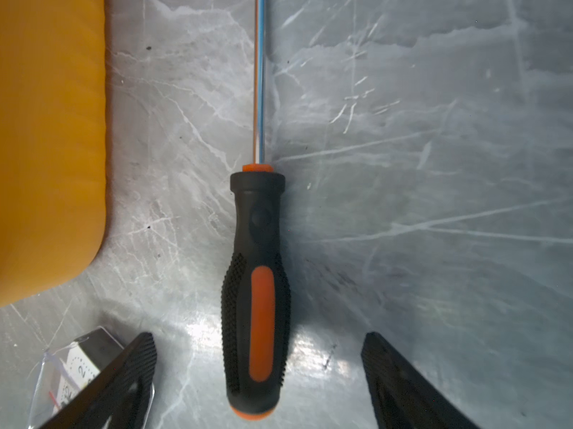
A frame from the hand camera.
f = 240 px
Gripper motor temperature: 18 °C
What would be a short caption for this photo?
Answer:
Screwdriver between a robot's gripper fingers
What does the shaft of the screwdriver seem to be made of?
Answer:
It seems to be made of shiny metal.
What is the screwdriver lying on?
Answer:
The screwdriver is lying on a grey surface with a marble-like pattern.
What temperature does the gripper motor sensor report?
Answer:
18 °C
what's the gap in depth from the yellow bin at [39, 149] to the spot at [76, 367]
Answer:
3.2 centimeters
